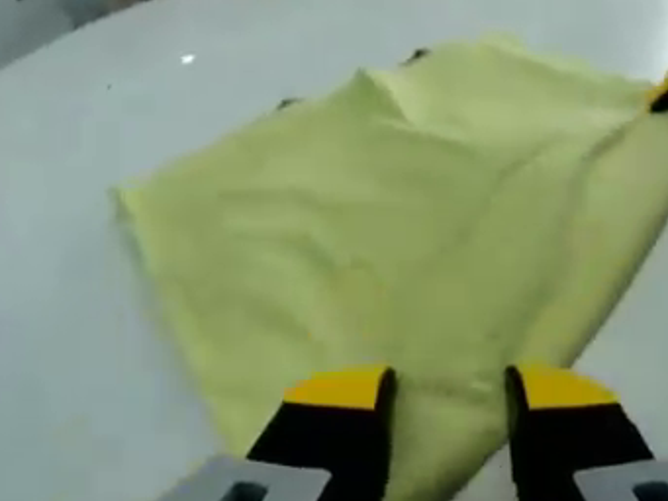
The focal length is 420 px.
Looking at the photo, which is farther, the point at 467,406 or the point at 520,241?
the point at 520,241

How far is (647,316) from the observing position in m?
0.128

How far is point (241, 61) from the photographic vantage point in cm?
36.6

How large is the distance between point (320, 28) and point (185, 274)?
1.171 feet

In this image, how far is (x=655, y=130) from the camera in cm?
20.9

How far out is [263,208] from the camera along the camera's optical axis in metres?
0.194

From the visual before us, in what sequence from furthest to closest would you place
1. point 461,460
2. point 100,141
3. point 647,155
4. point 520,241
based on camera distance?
point 100,141, point 647,155, point 520,241, point 461,460

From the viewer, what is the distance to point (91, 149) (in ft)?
0.932

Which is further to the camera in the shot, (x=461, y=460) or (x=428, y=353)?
(x=428, y=353)

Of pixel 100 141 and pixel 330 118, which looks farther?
pixel 100 141

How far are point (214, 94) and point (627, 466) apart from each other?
345mm

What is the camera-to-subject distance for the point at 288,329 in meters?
0.150

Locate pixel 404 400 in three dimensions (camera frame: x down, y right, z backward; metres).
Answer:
(0.048, 0.020, -0.126)

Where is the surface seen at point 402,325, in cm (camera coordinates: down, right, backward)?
(2.7, 2.3, -14.5)

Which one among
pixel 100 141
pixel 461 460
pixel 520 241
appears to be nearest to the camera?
pixel 461 460

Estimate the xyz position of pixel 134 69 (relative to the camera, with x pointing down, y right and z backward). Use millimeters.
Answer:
(-189, -243, -410)

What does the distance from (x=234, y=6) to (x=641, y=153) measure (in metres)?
0.609

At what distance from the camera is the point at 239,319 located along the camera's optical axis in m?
0.153

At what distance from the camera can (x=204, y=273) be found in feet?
0.561

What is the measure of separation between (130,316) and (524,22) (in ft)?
1.563

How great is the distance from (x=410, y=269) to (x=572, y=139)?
0.459 ft

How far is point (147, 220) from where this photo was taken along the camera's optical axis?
20.3cm

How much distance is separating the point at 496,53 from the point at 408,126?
151 millimetres
